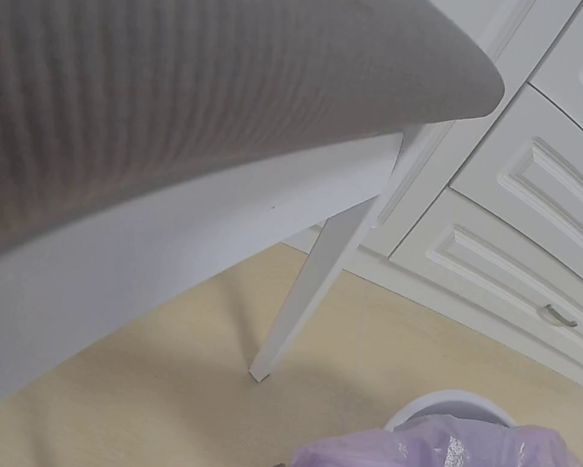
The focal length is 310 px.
the surface at x=330, y=326 to the surface at x=460, y=386 straight line (meters)	0.297
the surface at x=225, y=306 observed depth (meters)	0.496
direct distance the surface at x=225, y=306–the surface at x=399, y=397 (meters)	0.337
the surface at x=533, y=127 observed depth (meters)	0.357
the surface at x=571, y=409 depth (from camera) (meters)	0.571
the surface at x=460, y=386 depth value (meters)	0.521
